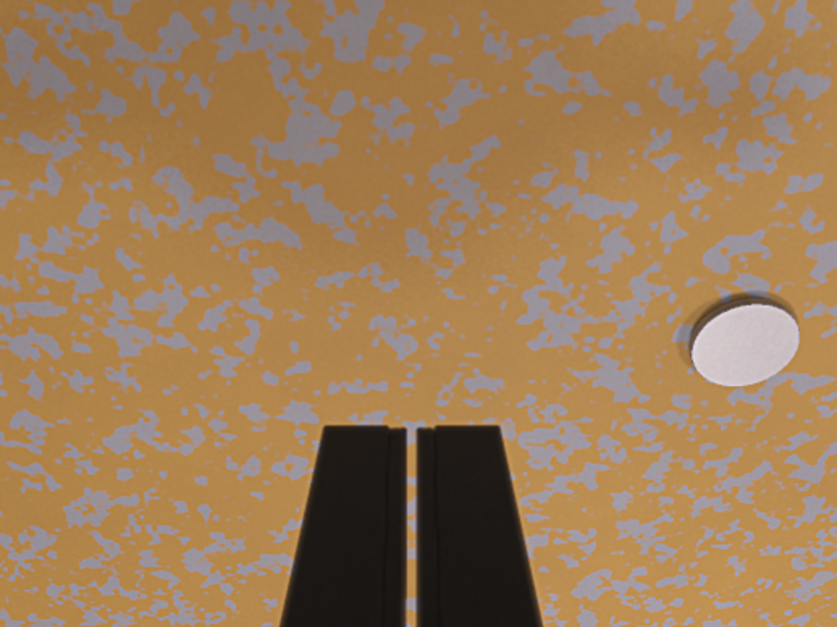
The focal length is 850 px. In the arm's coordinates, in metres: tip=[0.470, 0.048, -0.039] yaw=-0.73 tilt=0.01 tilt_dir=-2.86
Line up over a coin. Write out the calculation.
Coin: at (744, 341)
Where the gripper would land: (413, 219)
Error right in the picture ≈ 0.064 m
Error up in the picture ≈ -0.026 m
Picture right, in the arm's axes = (cos(yaw), sin(yaw)) = (cos(-0.73), sin(-0.73)) = (0.745, -0.667)
Picture up, in the arm's axes = (-sin(yaw), cos(yaw)) = (0.667, 0.745)
Move = error right × picture right + error up × picture up = 0.064 × (0.745, -0.667) + (-0.026) × (0.667, 0.745) = (0.030, -0.062) m
New position = tip + move = (0.470, 0.048) + (0.030, -0.062) = (0.500, -0.014) m
Distance to move = √(0.030² + (-0.062)²) = 0.069 m
Lined up to begin with (within 0.02 m)? 0.069 ≥ 0.02, so no
